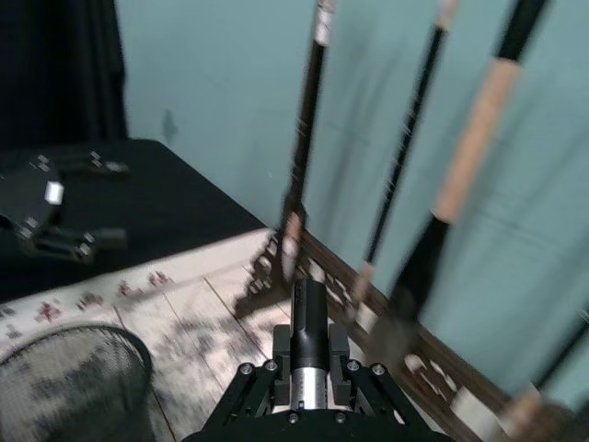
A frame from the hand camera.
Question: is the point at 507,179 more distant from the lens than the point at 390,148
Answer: No.

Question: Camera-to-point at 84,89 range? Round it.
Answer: Depth: 0.86m.

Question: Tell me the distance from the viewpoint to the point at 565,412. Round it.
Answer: Depth: 0.19m.

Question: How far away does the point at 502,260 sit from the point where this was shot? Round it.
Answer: It's about 0.31m away.

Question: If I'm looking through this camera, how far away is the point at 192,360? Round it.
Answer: I'd say 0.34m.

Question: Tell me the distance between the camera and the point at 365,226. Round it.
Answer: About 0.42m from the camera.

